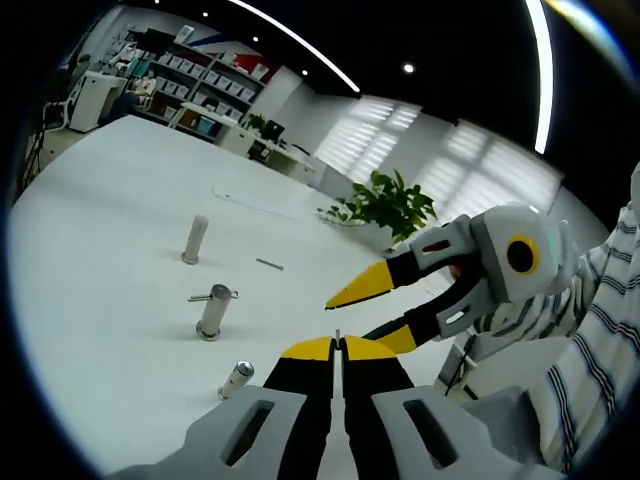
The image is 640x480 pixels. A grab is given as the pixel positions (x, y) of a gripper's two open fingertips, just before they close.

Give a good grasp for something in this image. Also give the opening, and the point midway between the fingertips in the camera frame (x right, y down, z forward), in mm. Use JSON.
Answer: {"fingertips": [[202, 286], [210, 339]], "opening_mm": 64, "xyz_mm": [-121, 62, 165]}

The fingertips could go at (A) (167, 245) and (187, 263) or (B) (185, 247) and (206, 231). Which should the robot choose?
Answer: B

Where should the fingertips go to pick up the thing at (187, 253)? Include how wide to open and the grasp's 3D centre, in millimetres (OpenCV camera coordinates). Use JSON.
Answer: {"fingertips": [[182, 246], [208, 232]], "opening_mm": 61, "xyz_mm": [-179, -7, 232]}

